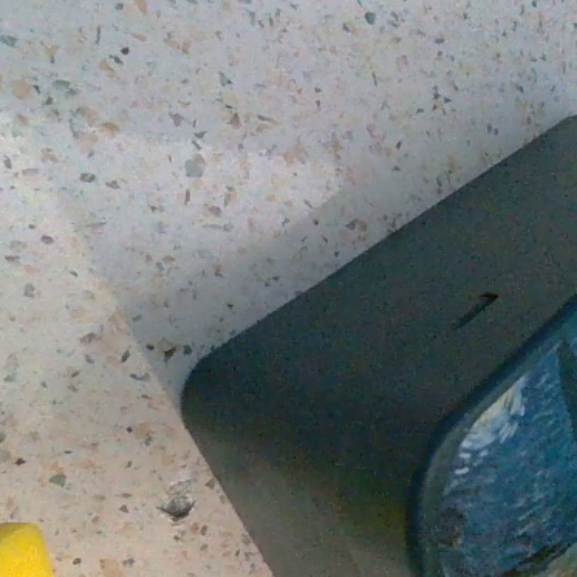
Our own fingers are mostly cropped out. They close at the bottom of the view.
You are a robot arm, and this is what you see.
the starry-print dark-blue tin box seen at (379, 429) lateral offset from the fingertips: right 6 mm
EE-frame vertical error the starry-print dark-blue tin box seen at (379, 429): up 28 mm
